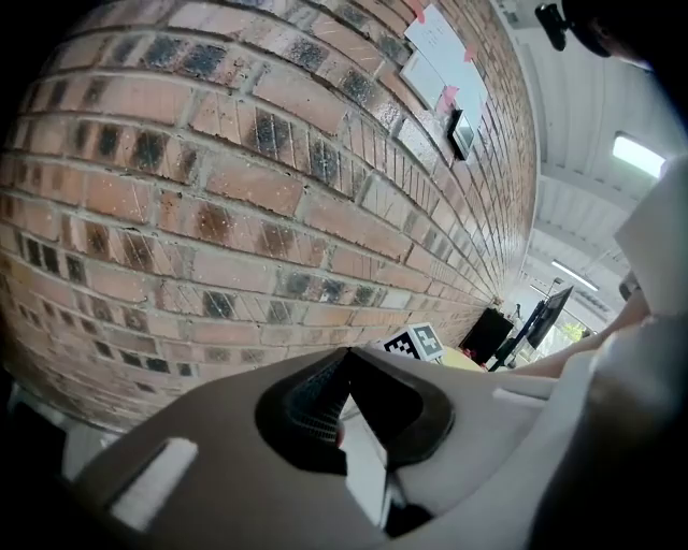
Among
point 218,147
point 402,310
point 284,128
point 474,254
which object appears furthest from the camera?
point 474,254

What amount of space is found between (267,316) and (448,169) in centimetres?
47.7

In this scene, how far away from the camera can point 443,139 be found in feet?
0.802

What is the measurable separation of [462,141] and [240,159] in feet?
1.402

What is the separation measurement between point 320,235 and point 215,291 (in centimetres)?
17.5

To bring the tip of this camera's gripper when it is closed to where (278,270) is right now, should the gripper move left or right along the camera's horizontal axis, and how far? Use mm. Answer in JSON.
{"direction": "left", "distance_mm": 106}

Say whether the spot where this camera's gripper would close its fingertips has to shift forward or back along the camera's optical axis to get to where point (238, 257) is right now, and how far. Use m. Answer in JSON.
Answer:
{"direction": "forward", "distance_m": 0.082}

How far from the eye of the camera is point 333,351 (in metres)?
0.098

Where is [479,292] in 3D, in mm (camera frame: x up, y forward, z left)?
(-146, 1002, -1004)

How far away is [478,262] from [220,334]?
0.988 m

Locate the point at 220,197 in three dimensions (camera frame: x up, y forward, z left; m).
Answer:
(0.088, 0.150, 0.143)

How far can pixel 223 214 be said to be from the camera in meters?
0.160

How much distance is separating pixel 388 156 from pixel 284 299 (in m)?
0.287

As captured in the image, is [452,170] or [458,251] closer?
[452,170]

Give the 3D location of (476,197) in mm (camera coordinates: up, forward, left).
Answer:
(239, 398, -412)

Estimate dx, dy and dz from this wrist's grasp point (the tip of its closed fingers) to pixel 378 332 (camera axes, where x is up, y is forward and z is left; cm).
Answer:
(-12.5, 35.6, -9.4)

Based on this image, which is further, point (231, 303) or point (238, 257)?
point (231, 303)

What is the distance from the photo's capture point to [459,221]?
0.403 m

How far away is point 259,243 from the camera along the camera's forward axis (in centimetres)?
19.8

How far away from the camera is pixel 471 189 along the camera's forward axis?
0.366 m

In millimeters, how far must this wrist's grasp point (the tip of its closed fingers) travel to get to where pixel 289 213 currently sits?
178

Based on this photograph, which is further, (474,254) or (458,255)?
(474,254)

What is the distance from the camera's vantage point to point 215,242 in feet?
0.555

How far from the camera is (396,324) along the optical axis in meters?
0.497

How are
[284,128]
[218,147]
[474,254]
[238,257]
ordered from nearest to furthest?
[218,147] → [284,128] → [238,257] → [474,254]

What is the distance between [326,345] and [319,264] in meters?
0.221

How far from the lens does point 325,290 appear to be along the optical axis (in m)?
0.289
